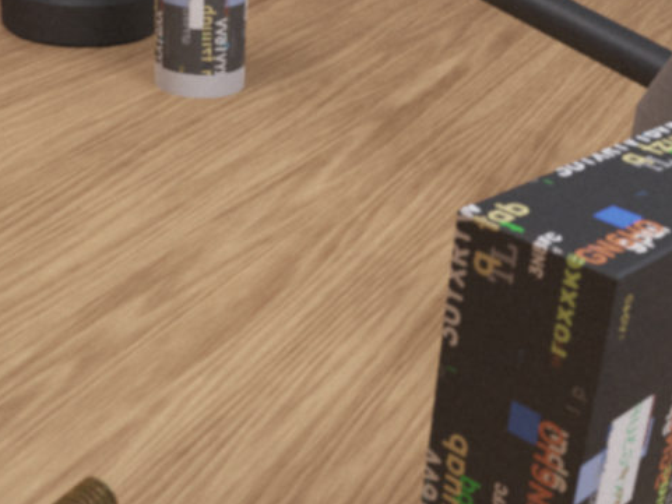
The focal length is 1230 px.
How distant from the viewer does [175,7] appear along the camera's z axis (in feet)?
2.50

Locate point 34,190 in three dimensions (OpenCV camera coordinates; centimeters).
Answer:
(-15.7, -3.2, 64.0)

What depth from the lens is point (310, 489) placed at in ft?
1.42

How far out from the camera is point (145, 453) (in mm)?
444

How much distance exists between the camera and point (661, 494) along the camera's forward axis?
28.1cm

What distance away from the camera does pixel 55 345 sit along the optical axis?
0.51 meters

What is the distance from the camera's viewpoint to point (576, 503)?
247 millimetres

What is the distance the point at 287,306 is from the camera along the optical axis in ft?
1.80

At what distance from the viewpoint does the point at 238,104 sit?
77.8 centimetres

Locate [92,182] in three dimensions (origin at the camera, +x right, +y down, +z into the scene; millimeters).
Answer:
(-130, -37, 655)

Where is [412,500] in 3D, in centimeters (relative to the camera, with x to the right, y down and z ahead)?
(2.7, 8.7, 43.1)

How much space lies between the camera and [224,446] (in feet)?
1.48
